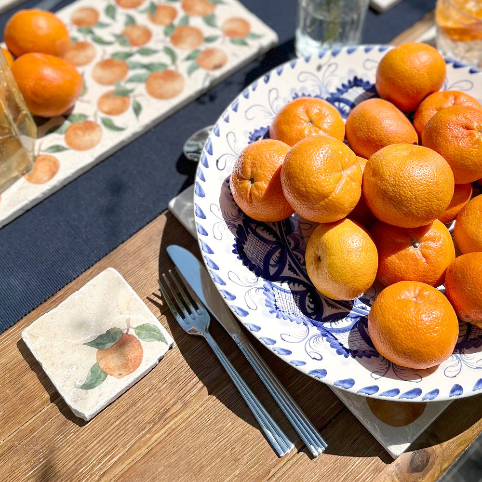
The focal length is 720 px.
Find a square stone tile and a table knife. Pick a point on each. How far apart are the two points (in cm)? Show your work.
Square stone tile: at (97, 343), depth ≈ 61.6 cm
Table knife: at (245, 344), depth ≈ 61.2 cm
Offset across the image ≈ 12.6 cm
Depth offset = 61.6 − 61.2 = 0.4 cm
Total distance = √(offset across the image² + depth offset²) = √(12.6² + 0.4²) = 12.6 cm
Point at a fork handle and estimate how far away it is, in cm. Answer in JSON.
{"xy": [254, 404], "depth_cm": 59.4}
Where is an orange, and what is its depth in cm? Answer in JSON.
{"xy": [412, 325], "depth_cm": 53.8}
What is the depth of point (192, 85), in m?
0.775
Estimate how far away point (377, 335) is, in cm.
56.0
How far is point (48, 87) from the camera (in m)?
0.701
